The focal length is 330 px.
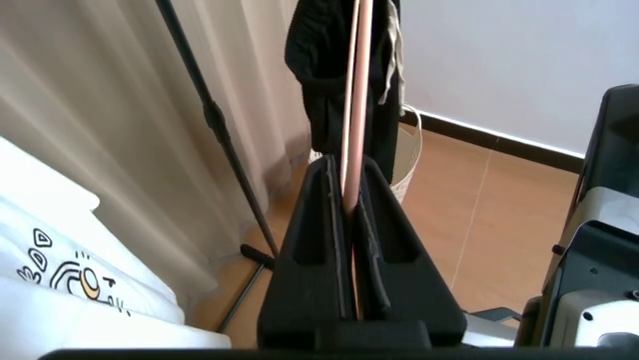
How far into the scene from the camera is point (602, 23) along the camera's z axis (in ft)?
3.26

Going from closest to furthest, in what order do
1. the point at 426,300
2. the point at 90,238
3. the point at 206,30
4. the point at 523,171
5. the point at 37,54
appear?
1. the point at 426,300
2. the point at 37,54
3. the point at 90,238
4. the point at 206,30
5. the point at 523,171

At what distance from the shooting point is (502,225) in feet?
4.23

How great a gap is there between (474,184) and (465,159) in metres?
0.15

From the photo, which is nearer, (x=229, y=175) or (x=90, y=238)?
(x=90, y=238)

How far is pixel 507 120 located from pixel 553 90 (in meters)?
0.22

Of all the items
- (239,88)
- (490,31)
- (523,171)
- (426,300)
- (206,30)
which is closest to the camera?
(426,300)

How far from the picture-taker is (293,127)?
4.598 feet

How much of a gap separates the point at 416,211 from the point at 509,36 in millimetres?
729

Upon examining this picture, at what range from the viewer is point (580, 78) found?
1141 millimetres

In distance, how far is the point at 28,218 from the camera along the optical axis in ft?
1.50

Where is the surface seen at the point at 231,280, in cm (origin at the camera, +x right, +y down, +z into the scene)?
(-33.4, 38.5, 125.9)

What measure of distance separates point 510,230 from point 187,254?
118.8cm

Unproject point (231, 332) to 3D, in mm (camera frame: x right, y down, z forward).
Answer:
(-303, 532, 1138)

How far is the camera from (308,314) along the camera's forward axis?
0.07 meters

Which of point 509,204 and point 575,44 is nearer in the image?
point 575,44

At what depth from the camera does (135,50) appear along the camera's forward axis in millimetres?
670

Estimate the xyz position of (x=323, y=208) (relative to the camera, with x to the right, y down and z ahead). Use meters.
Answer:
(0.002, 0.009, 0.105)

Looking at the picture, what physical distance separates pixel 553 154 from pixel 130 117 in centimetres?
157.8

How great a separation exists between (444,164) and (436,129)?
0.21 meters

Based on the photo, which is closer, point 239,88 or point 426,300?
point 426,300

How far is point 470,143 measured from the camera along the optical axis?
156.9 centimetres

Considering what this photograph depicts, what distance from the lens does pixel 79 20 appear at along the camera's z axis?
520 mm
